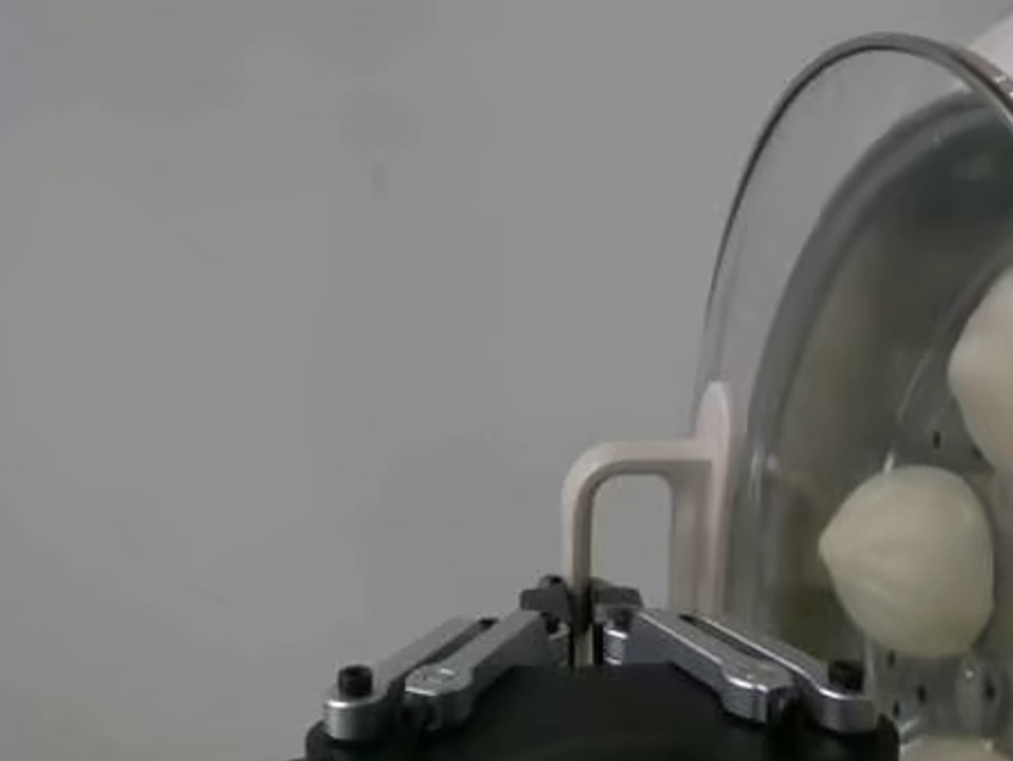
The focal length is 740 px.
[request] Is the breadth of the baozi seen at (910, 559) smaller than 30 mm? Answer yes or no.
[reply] No.
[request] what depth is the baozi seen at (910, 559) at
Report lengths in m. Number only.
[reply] 0.276
